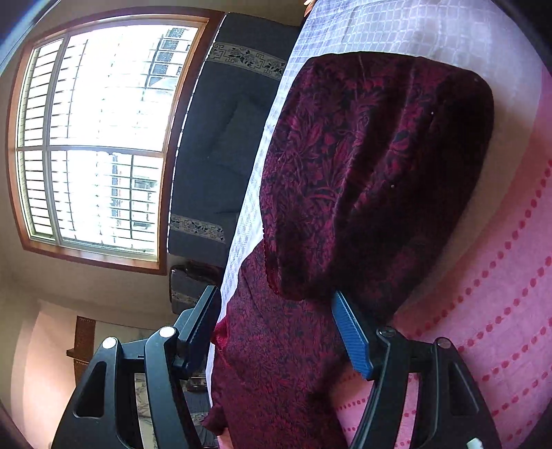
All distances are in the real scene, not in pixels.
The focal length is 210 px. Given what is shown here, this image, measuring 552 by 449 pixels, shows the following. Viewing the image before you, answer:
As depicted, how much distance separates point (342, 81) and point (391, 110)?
42 mm

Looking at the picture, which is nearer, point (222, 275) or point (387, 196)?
point (387, 196)

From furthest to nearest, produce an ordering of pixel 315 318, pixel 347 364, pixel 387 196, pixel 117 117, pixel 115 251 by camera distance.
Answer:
pixel 115 251 > pixel 117 117 > pixel 315 318 > pixel 347 364 > pixel 387 196

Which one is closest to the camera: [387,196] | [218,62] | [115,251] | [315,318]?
[387,196]

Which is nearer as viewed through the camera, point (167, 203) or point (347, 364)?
point (347, 364)

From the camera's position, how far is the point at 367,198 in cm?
8.4

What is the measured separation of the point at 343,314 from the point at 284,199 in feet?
0.26

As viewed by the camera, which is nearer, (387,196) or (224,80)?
(387,196)

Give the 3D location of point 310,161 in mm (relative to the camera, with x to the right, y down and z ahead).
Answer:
(21, -44, 120)

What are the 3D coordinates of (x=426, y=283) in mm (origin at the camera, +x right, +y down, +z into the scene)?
(71, 23, 79)

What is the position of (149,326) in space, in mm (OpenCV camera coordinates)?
(-1321, 963, 1813)

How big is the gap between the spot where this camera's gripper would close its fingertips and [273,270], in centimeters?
2.0

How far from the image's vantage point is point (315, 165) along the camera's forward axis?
0.12 m

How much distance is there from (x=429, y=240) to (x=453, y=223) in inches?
0.55

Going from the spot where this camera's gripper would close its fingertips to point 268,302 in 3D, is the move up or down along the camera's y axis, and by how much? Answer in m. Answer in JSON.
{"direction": "down", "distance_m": 0.030}

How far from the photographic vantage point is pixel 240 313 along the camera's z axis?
0.913ft

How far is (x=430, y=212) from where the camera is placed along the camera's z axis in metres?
0.08

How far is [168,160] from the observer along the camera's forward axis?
1.15 meters

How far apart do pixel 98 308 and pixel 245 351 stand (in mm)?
2440

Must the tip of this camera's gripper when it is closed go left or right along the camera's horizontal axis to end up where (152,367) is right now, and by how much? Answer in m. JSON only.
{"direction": "left", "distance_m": 0.040}

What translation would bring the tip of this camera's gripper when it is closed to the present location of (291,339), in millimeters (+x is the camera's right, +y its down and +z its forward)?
(13, 51, 35)

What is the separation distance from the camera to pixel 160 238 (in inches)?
57.63

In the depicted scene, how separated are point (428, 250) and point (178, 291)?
181.2cm

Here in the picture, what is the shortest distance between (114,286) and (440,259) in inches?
90.22

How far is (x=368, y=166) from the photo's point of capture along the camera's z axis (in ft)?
0.28

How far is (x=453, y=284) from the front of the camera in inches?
2.63

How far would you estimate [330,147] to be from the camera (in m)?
0.11
